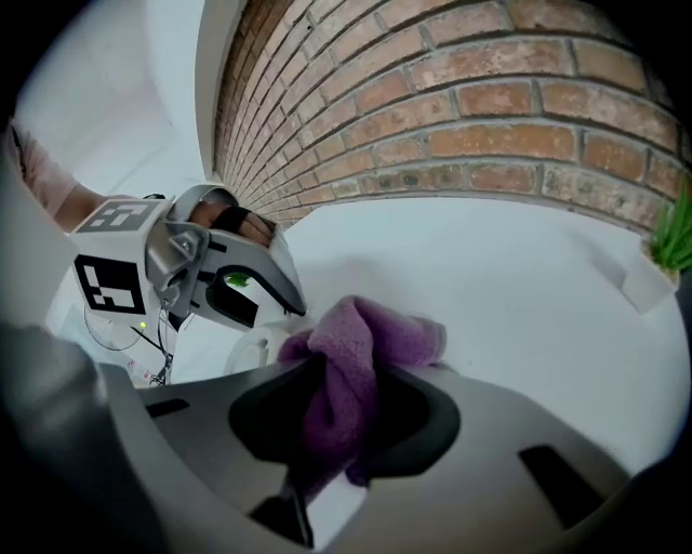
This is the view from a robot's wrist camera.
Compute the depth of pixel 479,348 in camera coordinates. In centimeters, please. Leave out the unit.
8.9
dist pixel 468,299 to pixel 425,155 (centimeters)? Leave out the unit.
26.3
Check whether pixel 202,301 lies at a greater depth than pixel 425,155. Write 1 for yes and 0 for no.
0
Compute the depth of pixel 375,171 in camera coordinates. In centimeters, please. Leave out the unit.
33.1
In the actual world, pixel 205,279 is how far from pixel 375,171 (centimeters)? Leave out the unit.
37.1
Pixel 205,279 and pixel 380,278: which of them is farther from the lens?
pixel 380,278
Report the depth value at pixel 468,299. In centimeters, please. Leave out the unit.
11.9
